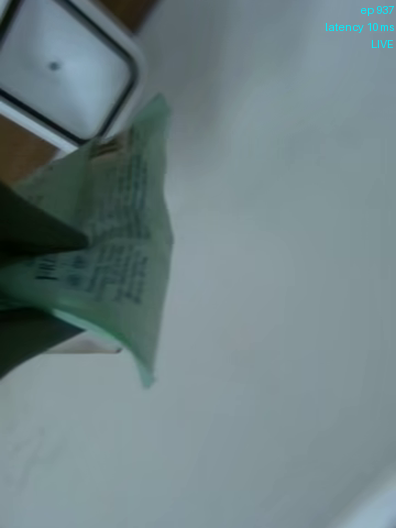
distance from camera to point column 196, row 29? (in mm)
294 mm.
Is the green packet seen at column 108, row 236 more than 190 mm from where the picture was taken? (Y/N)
N.
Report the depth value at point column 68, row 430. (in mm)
273 mm.
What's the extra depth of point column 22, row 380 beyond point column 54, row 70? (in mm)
72 mm.
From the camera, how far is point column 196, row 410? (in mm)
231 mm.
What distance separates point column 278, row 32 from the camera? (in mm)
259 mm.
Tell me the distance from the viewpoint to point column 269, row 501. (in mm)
200 mm.
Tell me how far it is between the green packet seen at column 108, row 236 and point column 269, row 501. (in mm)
191 mm.
